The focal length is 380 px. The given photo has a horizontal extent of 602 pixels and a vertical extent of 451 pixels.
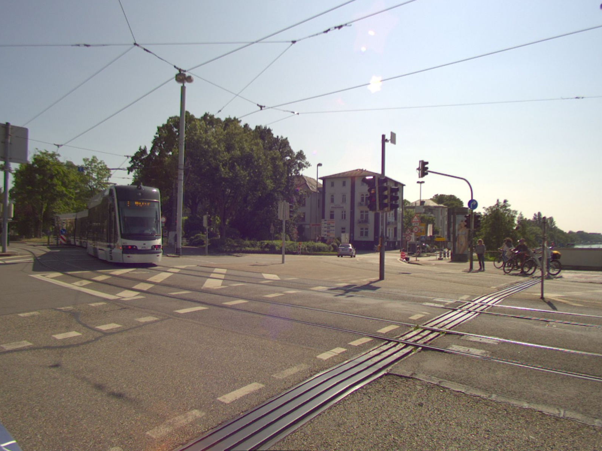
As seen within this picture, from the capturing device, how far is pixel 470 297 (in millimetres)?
9170

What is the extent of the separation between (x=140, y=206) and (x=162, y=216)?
1.09 meters

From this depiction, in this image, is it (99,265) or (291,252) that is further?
(291,252)

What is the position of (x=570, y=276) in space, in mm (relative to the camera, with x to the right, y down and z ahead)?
(12318, 2259, 18125)

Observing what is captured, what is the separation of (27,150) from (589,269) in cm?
3389

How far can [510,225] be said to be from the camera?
1895 inches

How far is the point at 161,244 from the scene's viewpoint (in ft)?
51.4

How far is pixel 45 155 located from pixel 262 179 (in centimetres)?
5065

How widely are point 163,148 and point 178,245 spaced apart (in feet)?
117

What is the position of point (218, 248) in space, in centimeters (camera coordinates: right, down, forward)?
(-827, 225, 3703)

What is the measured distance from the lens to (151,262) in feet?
49.7

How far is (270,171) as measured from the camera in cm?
3635

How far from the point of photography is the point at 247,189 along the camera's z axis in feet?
113

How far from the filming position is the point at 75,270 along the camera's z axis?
50.9 ft

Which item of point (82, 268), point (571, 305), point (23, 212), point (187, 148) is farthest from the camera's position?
point (23, 212)

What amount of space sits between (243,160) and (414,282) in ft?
90.5

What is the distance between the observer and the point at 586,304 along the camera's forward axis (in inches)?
344

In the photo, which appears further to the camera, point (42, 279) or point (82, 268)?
point (82, 268)

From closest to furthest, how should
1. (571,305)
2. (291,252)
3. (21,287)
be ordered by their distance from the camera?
(571,305) < (21,287) < (291,252)

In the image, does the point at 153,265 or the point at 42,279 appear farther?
the point at 153,265

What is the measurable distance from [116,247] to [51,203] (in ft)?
175

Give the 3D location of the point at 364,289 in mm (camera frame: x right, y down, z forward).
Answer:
(1745, 1735, 10664)

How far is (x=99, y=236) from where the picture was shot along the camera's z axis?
18.8 meters
